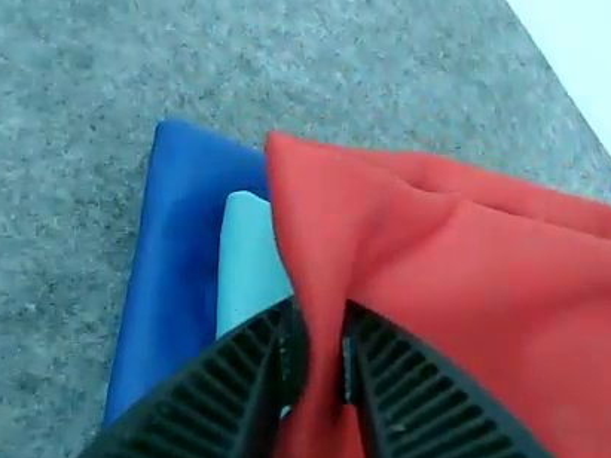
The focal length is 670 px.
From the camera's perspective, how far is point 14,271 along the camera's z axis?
23.0 cm

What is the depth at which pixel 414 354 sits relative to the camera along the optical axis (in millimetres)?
110

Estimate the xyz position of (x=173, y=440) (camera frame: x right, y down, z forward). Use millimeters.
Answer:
(-18, 29, 94)

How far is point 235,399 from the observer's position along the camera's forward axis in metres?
0.104

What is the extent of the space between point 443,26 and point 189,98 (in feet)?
0.593

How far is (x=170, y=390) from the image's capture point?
10.3 cm

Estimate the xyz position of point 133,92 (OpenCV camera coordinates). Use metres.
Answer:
(-0.070, -0.056, 0.280)

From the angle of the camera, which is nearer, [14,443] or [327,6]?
[14,443]

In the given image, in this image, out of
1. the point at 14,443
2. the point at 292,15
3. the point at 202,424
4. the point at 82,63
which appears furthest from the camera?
the point at 292,15

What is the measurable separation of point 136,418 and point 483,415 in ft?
0.158

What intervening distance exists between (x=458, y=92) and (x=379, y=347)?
28.8 centimetres

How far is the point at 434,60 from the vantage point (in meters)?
0.381

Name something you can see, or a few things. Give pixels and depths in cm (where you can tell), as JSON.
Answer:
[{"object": "blue shirt", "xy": [173, 259], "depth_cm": 23.2}, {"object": "red shirt", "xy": [515, 318]}, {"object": "light-blue shirt", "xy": [249, 265]}]

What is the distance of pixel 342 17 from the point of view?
35.9 cm

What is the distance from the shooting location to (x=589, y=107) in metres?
0.456

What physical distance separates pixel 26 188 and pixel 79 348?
0.196 feet

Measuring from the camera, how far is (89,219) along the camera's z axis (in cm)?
25.0

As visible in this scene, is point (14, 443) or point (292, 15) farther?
point (292, 15)
